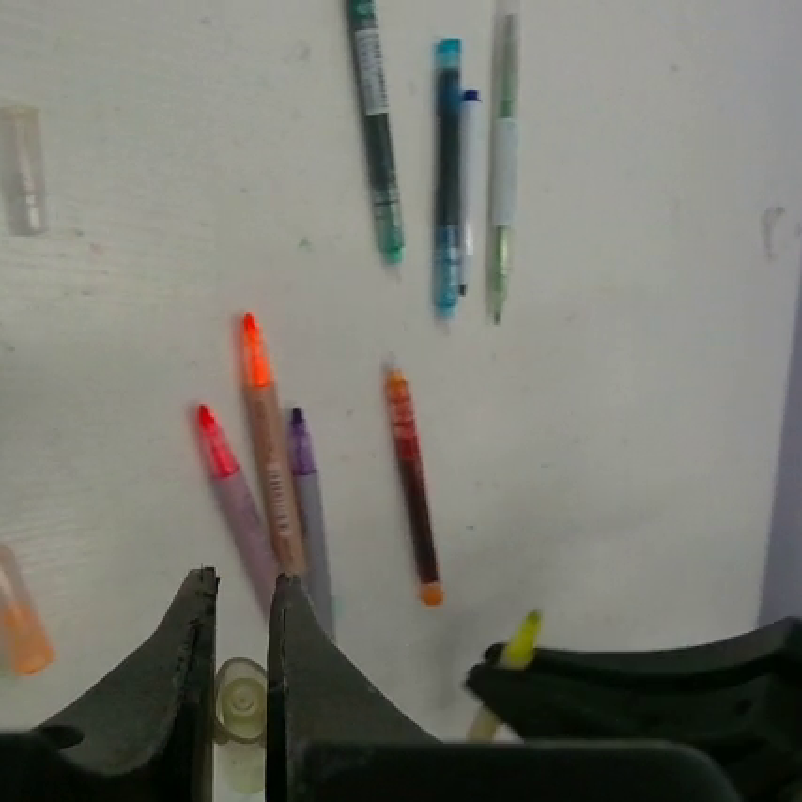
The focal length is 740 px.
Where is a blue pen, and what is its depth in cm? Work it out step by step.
Pixel: (447, 169)
Edges: (447, 316), (449, 40)
Size in the image = √((449 - 447)² + (316 - 40)²) = 276 px
Actual size ≈ 11.5 cm
Distance from the camera = focal length · actual size / size in the image = 740 · 11.5 / 276 = 30.8 cm
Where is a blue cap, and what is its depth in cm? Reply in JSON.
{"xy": [472, 96], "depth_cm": 31.9}
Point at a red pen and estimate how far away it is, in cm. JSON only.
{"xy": [412, 479], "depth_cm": 32.4}
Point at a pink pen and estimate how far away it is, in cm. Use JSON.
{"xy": [230, 493], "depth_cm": 25.9}
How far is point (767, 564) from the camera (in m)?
0.726
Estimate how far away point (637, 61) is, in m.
0.412
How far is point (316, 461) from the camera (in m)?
0.294
